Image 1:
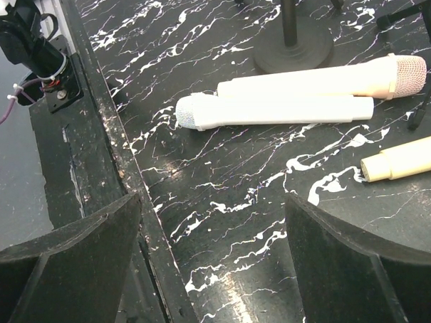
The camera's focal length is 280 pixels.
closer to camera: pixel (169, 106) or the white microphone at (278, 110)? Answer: The white microphone at (278, 110) is the nearer one.
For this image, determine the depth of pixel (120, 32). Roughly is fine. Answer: Close to 53 centimeters.
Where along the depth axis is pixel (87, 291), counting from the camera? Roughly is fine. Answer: The depth is 9 centimeters.
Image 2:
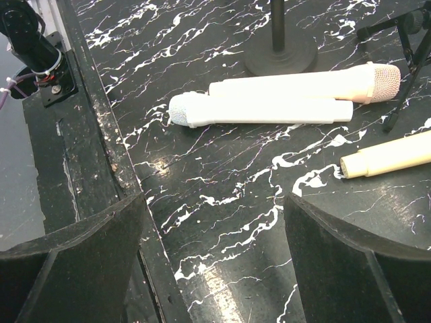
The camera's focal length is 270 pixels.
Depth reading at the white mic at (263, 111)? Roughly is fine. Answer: Looks like 34 centimeters.
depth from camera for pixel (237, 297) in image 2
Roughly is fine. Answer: That's 28 centimeters.
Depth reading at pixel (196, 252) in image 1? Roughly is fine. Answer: It's 32 centimeters away.
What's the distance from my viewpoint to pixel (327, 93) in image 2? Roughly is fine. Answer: Close to 32 centimeters.
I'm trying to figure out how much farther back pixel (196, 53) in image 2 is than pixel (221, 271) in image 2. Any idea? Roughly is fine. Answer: About 15 centimeters.
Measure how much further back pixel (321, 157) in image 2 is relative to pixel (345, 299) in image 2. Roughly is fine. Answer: Just about 24 centimeters.
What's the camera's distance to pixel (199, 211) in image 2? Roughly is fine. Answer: It's about 33 centimeters away.
